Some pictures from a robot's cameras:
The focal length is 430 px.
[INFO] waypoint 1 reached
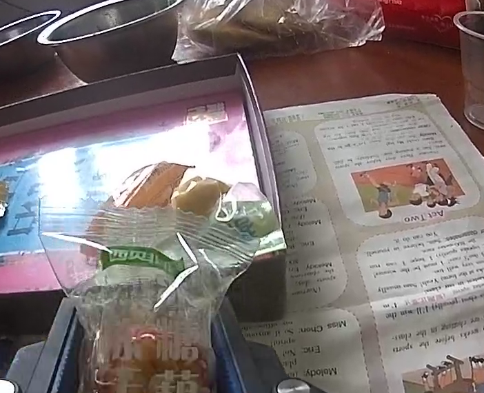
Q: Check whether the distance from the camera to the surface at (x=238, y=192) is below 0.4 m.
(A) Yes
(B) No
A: (A)
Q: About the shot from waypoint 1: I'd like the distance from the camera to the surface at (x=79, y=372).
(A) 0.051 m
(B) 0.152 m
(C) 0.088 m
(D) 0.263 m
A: (C)
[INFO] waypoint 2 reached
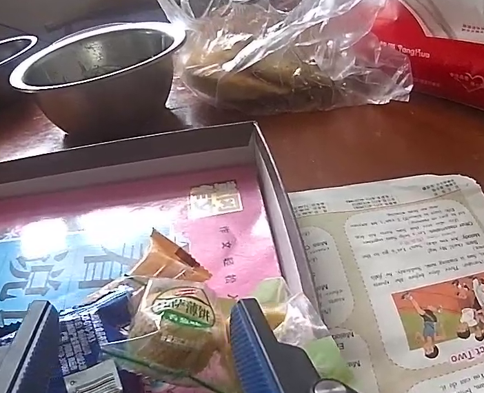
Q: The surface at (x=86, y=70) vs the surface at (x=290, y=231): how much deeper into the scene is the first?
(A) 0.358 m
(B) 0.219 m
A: (B)
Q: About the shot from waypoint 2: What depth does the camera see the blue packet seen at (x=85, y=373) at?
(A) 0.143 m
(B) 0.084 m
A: (A)
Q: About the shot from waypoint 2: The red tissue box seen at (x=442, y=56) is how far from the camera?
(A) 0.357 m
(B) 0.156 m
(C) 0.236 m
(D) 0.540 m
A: (A)
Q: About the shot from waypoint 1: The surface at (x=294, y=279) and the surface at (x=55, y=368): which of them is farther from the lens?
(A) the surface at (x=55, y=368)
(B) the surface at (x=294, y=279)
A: (B)
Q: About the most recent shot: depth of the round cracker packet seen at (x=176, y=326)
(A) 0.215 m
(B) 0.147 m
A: (B)
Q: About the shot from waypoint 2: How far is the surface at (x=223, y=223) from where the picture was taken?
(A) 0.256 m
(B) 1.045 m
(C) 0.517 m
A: (A)
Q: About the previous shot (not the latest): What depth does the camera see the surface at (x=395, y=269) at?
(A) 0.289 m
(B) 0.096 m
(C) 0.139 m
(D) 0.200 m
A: (D)
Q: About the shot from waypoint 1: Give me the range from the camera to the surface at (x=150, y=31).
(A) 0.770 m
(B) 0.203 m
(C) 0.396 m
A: (C)
